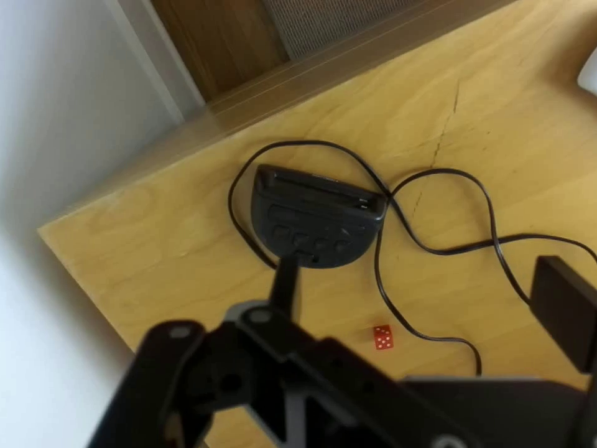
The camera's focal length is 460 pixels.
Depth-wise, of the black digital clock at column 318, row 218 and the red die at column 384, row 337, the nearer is the black digital clock.
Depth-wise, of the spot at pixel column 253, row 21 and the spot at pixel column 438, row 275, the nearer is the spot at pixel column 438, row 275.
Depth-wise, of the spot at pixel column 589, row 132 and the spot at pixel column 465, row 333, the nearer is the spot at pixel column 589, row 132.
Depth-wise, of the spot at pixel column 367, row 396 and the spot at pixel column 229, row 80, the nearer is the spot at pixel column 367, row 396.
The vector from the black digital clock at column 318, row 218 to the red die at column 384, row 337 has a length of 14 centimetres.
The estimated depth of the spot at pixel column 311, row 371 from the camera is 9 centimetres.
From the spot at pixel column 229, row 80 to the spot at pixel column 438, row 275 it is 84 centimetres.
